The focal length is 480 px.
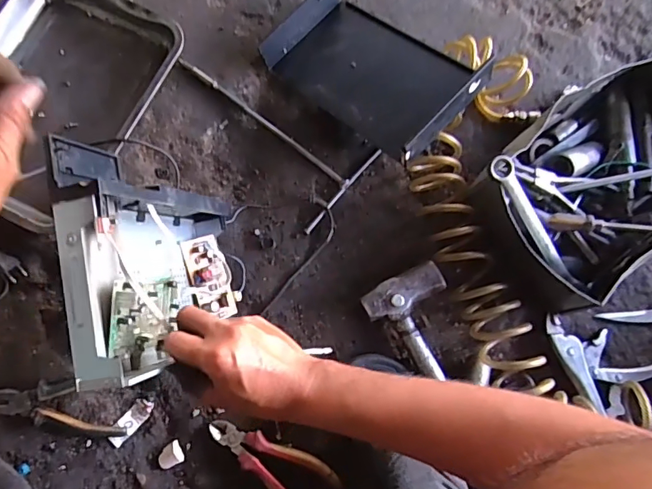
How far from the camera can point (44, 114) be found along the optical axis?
2.126 feet

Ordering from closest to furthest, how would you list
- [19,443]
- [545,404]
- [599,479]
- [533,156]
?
1. [599,479]
2. [545,404]
3. [19,443]
4. [533,156]

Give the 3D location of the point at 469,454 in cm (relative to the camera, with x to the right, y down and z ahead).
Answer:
(10.6, 15.8, 37.9)

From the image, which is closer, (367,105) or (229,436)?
(229,436)

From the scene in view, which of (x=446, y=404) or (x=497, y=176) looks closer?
(x=446, y=404)

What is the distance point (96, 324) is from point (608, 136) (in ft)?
2.235

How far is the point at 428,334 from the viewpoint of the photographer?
65.4 cm

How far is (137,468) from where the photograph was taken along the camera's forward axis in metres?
0.594

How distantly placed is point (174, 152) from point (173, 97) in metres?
0.086

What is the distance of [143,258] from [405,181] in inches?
14.62

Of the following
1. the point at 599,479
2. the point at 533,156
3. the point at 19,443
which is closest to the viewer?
the point at 599,479

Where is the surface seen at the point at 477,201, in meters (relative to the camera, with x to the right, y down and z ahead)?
(0.196, -0.058, 0.653)

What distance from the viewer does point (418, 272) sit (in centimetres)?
62.6

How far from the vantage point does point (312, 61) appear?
0.703 m

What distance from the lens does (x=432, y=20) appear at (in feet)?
2.429

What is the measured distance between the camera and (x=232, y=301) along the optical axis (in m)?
0.626

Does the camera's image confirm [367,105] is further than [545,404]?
Yes

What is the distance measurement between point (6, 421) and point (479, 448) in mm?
551

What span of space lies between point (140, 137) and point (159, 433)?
40.5cm

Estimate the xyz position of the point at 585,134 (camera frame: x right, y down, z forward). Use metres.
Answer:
(0.352, -0.151, 0.694)

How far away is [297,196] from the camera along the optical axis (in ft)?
2.209

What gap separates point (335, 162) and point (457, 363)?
31.6 centimetres

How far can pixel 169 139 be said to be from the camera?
67.7 cm
